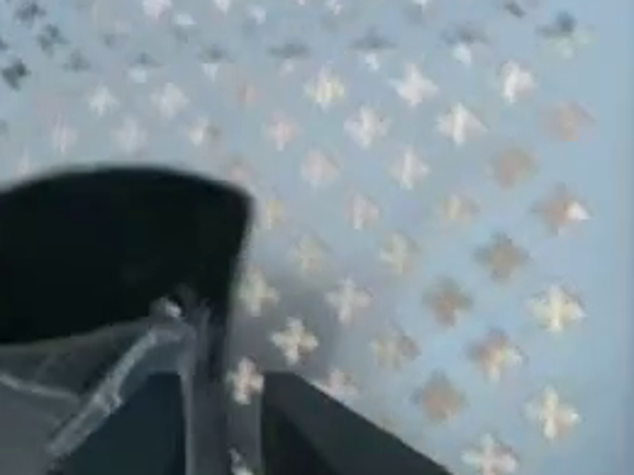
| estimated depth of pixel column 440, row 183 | 14 centimetres |
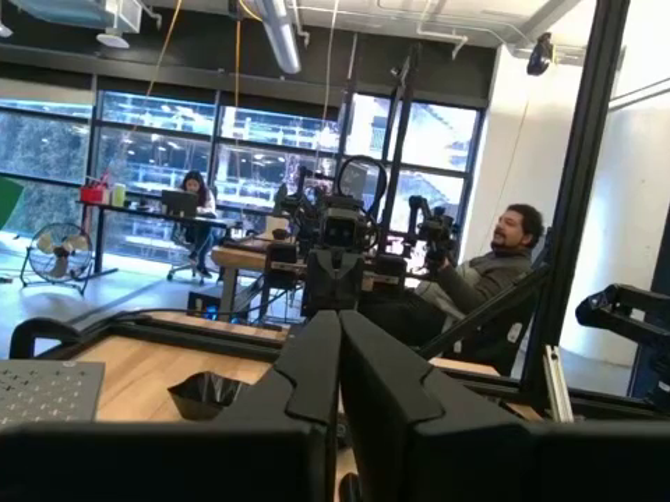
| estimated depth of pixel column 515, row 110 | 409 centimetres |
